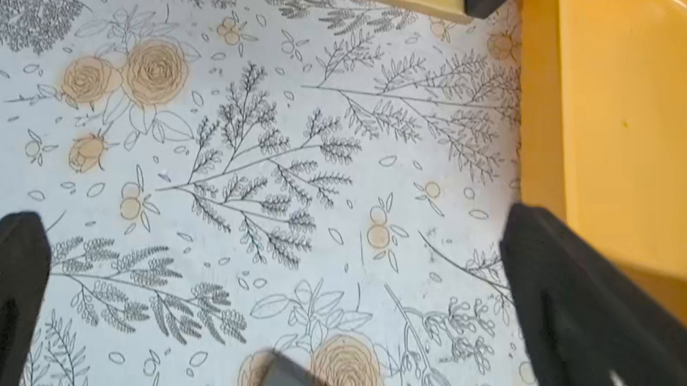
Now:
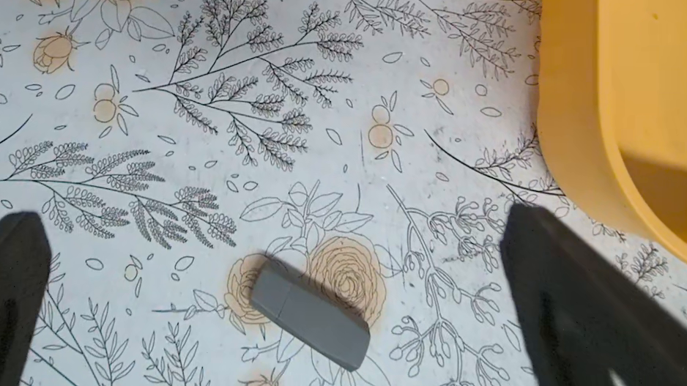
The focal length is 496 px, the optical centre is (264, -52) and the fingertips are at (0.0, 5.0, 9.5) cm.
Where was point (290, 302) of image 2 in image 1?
out of view
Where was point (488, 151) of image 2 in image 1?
[478, 253]
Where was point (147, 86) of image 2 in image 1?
[168, 185]
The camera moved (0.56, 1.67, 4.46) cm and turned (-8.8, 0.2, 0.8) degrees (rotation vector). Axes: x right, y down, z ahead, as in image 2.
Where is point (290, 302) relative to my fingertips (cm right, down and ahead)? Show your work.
Match in image 1: out of view, so can't triangulate
Depth by eye ≈ 21.5 cm
Right of the camera ≈ 1.1 cm
Down from the camera ≈ 14.4 cm
From the fingertips = (right, down, depth) − fingertips = (1.1, 14.4, 21.5) − (0.0, 5.0, 9.5) = (1.1, 9.4, 12.0) cm
Is that point where the fingertips would close? no
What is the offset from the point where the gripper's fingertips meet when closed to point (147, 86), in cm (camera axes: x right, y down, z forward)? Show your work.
Match in image 1: (168, 185)
Lens distortion: small
Without the rotation = (168, 185) rotated by (8.8, -0.2, -0.8) degrees = (174, 99)
Parallax in x = 174 − 147 = 27 px
Pixels from centre = 174 − 264 = -90 px
Depth = (focal length × move right − pixels from centre × move ahead) ÷ parallax = (496 × 0.56 − (-90) × 4.46) ÷ 27 = (277.76 − (-401.4)) ÷ 27 = 679.16 ÷ 27 = 25.2 cm
Right of the camera ≈ -5.9 cm
Down from the camera ≈ 6.5 cm
From the fingertips = (right, down, depth) − fingertips = (-5.9, 6.5, 25.2) − (0.0, 5.0, 9.5) = (-5.9, 1.5, 15.7) cm
Is that point where the fingertips would close? no
